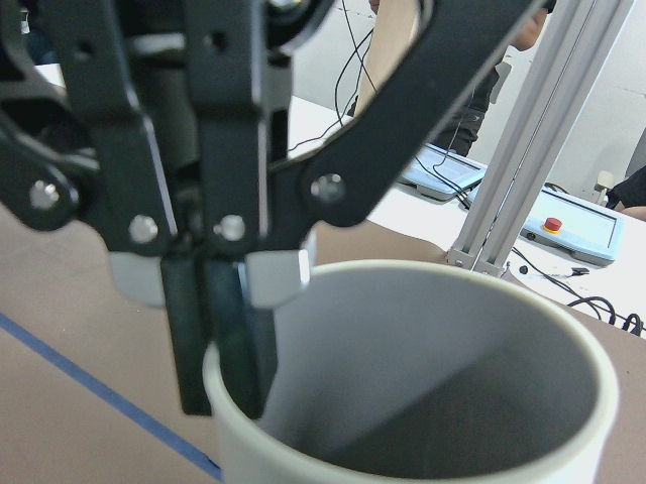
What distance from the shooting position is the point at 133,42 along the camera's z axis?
0.089 metres

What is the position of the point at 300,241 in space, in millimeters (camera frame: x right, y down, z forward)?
(-5, 0, 100)

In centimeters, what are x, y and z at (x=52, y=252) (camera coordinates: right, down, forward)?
(-28.0, 1.3, 48.1)

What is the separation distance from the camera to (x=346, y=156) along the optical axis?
90 mm

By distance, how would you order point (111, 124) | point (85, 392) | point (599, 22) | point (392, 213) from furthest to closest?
point (392, 213), point (599, 22), point (85, 392), point (111, 124)

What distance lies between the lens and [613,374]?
0.101m

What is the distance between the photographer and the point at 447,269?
0.143 m

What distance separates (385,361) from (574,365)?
0.187ft

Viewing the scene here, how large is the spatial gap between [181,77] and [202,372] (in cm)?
6.7

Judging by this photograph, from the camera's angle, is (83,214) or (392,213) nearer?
(83,214)

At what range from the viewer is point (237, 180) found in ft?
0.309

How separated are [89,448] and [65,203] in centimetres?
28.7

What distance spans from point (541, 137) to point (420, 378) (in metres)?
0.409

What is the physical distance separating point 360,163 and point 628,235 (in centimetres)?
113.7

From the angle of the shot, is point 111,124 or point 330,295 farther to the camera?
point 330,295

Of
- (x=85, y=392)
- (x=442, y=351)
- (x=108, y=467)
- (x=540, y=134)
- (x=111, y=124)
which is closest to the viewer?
(x=111, y=124)

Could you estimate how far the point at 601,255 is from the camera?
864 mm

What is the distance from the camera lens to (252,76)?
8.5cm

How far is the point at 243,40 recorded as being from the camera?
3.22 inches

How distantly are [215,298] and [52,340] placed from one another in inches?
14.10

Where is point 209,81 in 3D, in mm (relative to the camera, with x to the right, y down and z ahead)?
(-21, -29, 85)

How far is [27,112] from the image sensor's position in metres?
0.101

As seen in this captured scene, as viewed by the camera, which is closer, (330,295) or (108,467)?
(330,295)
